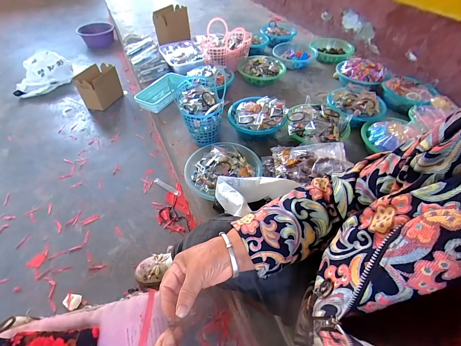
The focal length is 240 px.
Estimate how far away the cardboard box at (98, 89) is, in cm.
140.2
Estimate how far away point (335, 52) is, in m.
1.34
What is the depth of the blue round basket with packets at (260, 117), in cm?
95.0
